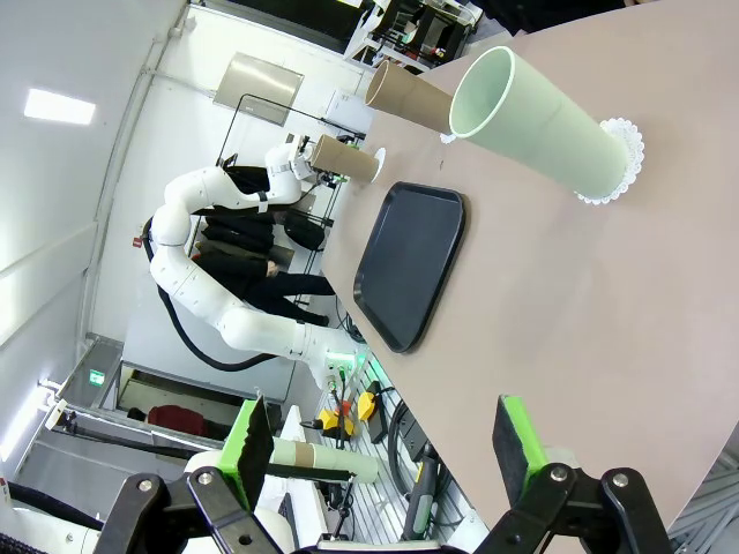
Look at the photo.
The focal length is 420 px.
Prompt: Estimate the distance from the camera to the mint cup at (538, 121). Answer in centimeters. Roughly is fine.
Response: 29

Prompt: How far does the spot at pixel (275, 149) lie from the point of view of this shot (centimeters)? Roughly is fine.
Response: 117

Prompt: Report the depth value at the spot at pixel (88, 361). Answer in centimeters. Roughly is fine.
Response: 393

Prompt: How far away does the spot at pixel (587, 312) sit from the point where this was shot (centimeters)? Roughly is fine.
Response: 35

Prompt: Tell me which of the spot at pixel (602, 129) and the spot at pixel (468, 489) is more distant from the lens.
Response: spot at pixel (468, 489)

